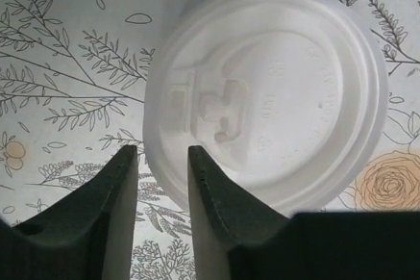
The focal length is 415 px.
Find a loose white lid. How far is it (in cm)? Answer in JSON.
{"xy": [280, 92], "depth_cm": 15.8}
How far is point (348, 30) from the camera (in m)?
0.14
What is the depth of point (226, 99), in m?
0.15
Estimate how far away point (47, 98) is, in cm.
19.9
